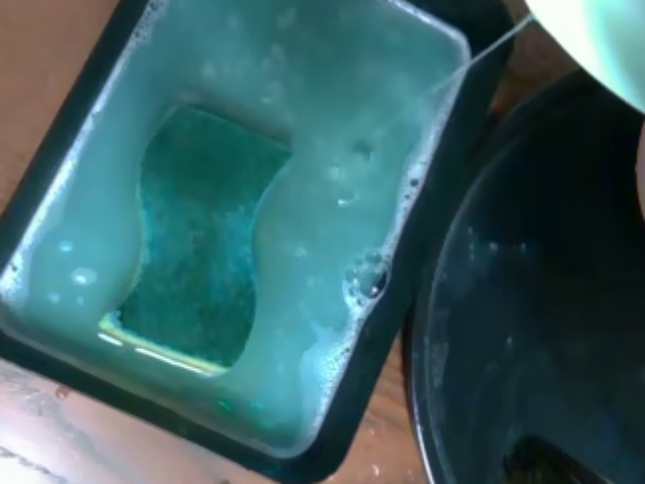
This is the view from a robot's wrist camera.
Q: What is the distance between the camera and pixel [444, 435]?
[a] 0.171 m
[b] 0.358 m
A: [b] 0.358 m
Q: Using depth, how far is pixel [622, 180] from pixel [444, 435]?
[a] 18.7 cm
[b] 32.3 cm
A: [a] 18.7 cm
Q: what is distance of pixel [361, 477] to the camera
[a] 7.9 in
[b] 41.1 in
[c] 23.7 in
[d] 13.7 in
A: [d] 13.7 in
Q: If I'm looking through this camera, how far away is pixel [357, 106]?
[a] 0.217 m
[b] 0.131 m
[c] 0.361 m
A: [c] 0.361 m
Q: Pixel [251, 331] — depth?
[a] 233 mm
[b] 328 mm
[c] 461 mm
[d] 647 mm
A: [b] 328 mm
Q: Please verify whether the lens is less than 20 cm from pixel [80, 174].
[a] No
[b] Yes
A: [a] No
